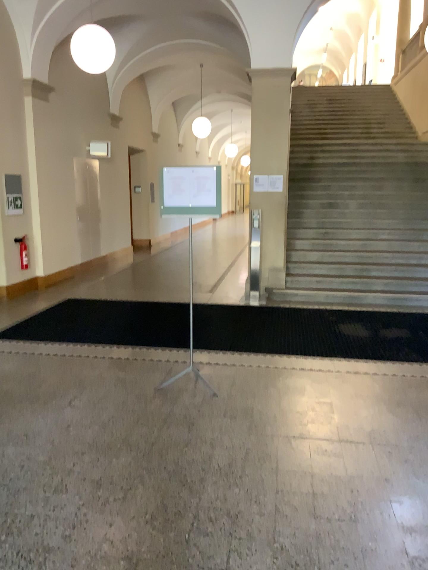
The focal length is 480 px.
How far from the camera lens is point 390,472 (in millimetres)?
2756

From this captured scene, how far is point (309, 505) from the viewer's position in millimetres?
2479

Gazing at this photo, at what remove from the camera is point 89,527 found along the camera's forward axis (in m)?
2.31

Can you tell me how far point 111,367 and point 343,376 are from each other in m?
2.06

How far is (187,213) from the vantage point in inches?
150

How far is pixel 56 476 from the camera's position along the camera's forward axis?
106 inches

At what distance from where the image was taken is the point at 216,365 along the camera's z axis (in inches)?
175

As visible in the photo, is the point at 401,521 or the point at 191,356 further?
the point at 191,356

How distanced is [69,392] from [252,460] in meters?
1.68

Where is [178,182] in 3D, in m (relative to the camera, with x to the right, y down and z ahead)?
(-0.27, -0.76, 3.77)

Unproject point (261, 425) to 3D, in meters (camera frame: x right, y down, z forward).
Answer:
(0.33, 1.02, 3.31)

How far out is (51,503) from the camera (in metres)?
2.47

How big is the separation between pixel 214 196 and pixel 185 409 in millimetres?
1654

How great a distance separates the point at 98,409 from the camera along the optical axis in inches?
138

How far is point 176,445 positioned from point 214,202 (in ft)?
6.01

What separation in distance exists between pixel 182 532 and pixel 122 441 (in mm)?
935

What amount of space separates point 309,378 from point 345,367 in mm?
443

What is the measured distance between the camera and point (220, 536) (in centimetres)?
225

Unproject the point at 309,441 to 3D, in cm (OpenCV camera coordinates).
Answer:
(63, 105, 309)
